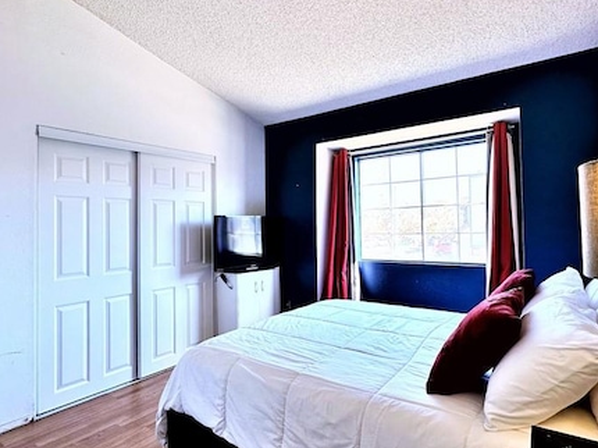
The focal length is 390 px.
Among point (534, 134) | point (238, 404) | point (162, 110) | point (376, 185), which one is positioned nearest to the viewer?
point (238, 404)

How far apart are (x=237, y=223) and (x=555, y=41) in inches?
118

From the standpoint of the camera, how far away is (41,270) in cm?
278

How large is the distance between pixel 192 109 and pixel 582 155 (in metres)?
3.28

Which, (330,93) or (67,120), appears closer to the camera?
(67,120)

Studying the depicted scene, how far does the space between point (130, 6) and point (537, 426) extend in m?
3.37

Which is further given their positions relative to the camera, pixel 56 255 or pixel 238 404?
pixel 56 255

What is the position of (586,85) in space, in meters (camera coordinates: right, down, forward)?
(2.05, -0.99, 2.62)

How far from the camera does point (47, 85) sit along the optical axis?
278cm

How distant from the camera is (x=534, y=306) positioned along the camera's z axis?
1.62m

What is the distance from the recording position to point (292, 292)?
173 inches

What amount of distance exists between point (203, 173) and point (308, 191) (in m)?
1.11

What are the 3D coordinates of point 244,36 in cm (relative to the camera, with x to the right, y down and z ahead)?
(-41, -142, 295)

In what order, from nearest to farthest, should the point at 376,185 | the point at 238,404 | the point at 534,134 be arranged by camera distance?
the point at 238,404, the point at 534,134, the point at 376,185

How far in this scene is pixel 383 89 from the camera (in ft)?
11.3

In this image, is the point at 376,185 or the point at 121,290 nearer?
the point at 121,290

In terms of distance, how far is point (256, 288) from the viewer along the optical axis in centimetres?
404

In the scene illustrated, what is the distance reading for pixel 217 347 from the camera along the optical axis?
2.01 meters

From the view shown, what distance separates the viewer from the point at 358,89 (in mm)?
3480

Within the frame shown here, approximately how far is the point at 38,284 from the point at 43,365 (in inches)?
21.9

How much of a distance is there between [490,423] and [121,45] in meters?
3.51

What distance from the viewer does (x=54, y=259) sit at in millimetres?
2857

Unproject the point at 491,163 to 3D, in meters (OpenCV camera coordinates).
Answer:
(1.69, -0.53, 3.29)
